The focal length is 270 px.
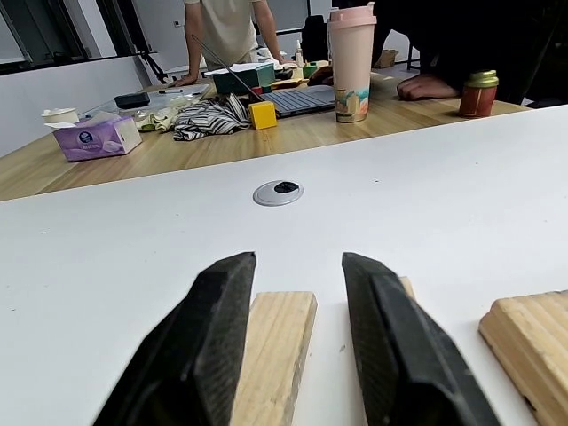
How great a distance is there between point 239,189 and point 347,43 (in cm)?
33.7

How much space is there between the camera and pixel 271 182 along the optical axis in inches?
12.33

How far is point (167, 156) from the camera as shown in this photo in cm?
46.9

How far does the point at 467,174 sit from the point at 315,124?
313 millimetres

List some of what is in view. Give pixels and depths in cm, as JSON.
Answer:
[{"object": "lidded tumbler", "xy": [352, 62], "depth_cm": 46.8}, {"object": "small tin", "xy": [478, 93], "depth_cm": 43.4}]

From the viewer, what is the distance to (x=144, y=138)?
582mm

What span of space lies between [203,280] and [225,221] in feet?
0.64

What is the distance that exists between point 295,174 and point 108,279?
0.22m

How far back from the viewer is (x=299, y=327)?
0.14m

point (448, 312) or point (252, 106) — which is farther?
point (252, 106)

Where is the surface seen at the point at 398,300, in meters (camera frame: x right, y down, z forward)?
(0.026, 0.017, 0.066)

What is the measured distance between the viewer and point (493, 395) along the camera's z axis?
113mm

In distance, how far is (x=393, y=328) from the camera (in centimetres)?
6.0

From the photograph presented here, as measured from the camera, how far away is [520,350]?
0.11 m

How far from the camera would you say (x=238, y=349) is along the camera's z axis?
75 millimetres

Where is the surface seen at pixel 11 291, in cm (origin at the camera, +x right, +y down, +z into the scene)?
(-22.8, 4.8, 21.5)

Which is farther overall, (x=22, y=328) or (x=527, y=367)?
(x=22, y=328)

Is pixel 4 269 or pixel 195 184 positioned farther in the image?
pixel 195 184
